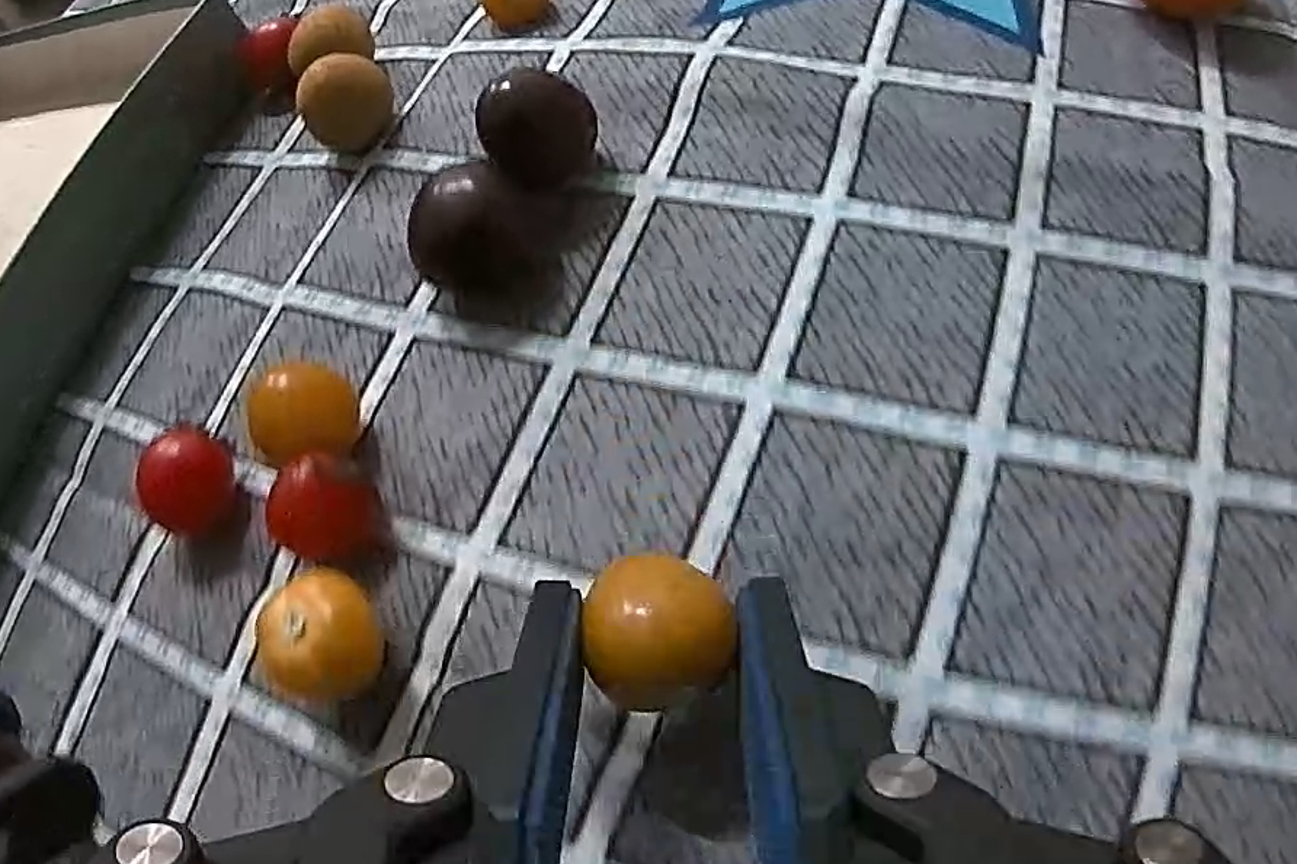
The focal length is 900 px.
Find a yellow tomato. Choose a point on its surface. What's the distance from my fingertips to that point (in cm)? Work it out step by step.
Where the fingertips would meet: at (658, 633), depth ≈ 12.9 cm
Yellow tomato: at (657, 630), depth ≈ 11.2 cm
Forward = object depth - fingertip depth = 11.2 - 12.9 = -1.7 cm
Right of the fingertips ≈ 0.0 cm
Down from the fingertips ≈ -0.5 cm
Straight-line distance = √(forward² + right² + down²) = √((-1.7)² + 0.0² + (-0.5)²) = 1.8 cm
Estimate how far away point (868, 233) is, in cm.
16.9
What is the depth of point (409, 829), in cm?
7.1
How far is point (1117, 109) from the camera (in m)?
0.169
